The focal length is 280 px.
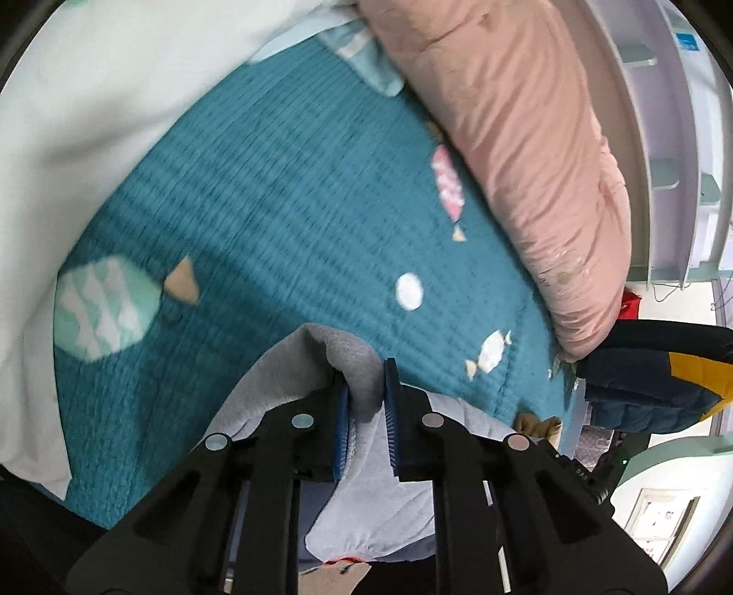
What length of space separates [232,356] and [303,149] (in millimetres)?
177

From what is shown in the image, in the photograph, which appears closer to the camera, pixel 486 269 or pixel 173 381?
pixel 173 381

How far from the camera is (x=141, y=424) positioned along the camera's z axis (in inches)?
5.60

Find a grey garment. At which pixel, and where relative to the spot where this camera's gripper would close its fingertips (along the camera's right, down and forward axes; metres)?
(348,362), offset (-0.006, -0.010, -0.025)

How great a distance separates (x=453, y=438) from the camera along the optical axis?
0.225 feet

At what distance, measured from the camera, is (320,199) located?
230 mm

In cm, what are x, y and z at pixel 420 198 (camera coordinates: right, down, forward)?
(6.5, -11.7, 31.6)

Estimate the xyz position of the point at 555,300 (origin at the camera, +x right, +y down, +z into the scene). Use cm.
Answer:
(37.4, 0.5, 47.0)

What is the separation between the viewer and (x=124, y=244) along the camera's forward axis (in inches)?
5.19

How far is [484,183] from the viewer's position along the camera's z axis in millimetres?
344

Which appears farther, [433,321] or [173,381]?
[433,321]

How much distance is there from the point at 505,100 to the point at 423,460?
1.088ft

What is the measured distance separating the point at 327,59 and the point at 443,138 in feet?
0.67

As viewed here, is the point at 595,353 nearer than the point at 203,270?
No

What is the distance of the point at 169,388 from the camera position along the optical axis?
0.16 meters

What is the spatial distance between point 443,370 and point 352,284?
0.598 ft

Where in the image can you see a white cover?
(92,119)

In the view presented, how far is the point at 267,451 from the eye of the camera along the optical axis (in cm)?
6.1

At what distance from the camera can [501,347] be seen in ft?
1.51
